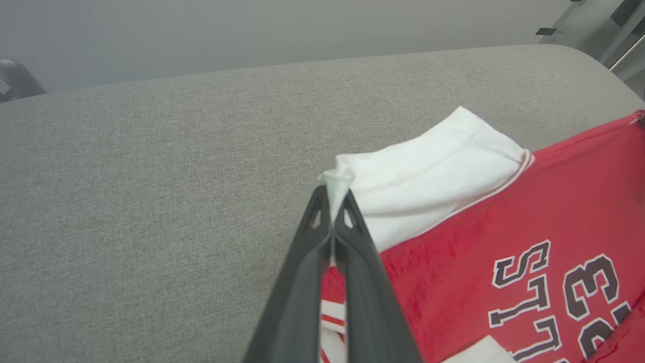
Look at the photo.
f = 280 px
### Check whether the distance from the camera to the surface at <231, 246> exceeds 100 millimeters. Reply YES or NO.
YES

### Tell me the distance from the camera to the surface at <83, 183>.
225 millimeters

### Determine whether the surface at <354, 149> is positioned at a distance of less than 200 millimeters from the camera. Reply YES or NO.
NO

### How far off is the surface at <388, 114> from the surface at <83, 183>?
303 millimeters

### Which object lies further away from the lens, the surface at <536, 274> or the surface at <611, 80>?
the surface at <611, 80>

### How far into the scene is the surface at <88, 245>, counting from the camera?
202 millimeters

